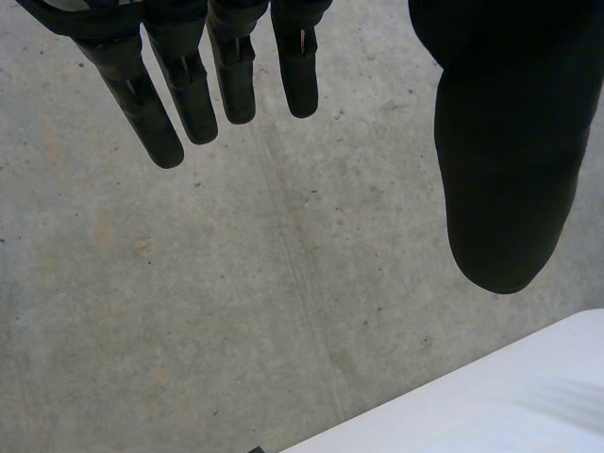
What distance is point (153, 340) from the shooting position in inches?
23.95

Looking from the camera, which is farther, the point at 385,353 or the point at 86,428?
the point at 385,353

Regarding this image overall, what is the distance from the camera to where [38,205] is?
1.941 feet

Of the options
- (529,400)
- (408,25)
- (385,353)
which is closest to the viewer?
(529,400)

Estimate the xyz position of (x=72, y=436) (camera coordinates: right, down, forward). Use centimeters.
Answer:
(-35.1, 31.4, 55.8)

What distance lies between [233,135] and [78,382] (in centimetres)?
48.7

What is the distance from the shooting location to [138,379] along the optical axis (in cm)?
59.3

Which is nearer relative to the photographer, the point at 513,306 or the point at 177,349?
the point at 177,349

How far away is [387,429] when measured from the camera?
23.26 inches

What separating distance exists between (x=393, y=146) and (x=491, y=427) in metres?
0.54

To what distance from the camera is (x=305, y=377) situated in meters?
0.67

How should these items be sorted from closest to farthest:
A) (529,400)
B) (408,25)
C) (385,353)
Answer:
(529,400), (385,353), (408,25)

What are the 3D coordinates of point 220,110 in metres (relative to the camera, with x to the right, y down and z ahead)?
(-0.156, -0.225, 0.698)

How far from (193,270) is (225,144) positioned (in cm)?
23.9

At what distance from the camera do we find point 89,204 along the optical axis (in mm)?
613

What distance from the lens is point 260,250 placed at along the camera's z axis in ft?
2.23

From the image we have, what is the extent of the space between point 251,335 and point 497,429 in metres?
0.40

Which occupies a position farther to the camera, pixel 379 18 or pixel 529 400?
pixel 379 18

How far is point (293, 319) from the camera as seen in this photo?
676 millimetres

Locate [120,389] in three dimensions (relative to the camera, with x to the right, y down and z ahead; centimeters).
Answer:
(-29.1, 25.4, 58.5)

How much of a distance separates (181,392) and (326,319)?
27.7cm

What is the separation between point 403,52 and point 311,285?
56.8 cm

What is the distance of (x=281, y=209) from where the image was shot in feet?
2.31
